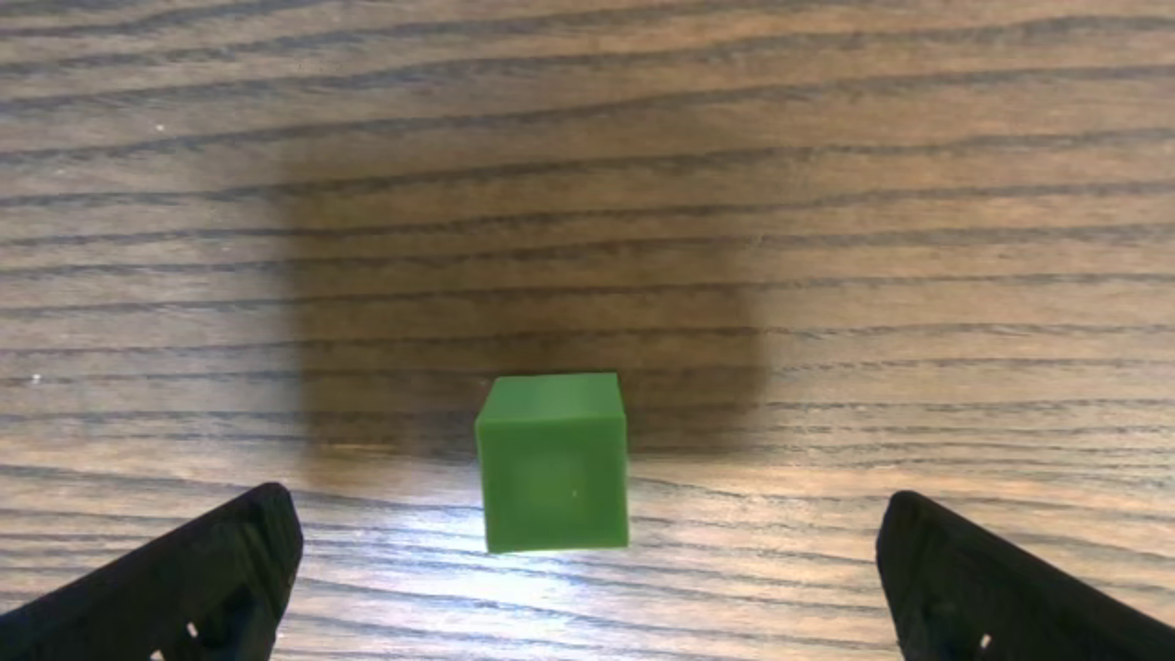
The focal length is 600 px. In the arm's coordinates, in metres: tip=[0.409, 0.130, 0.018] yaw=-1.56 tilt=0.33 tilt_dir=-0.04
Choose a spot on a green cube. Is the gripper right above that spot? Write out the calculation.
Green cube: at (551, 459)
Where the gripper would land: (586, 501)
Error right in the picture ≈ -0.006 m
Error up in the picture ≈ 0.008 m
Picture right, in the arm's axes = (cos(yaw), sin(yaw)) = (cos(-1.56), sin(-1.56)) = (0.011, -1.000)
Picture up, in the arm's axes = (-sin(yaw), cos(yaw)) = (1.000, 0.011)
Move = error right × picture right + error up × picture up = -0.006 × (0.011, -1.000) + 0.008 × (1.000, 0.011) = (0.008, 0.006) m
New position = tip + move = (0.409, 0.130) + (0.008, 0.006) = (0.417, 0.136) m
Length of the move = √(0.008² + 0.006²) = 0.010 m
Lined up (within 0.02 m)? 0.010 < 0.02, so yes
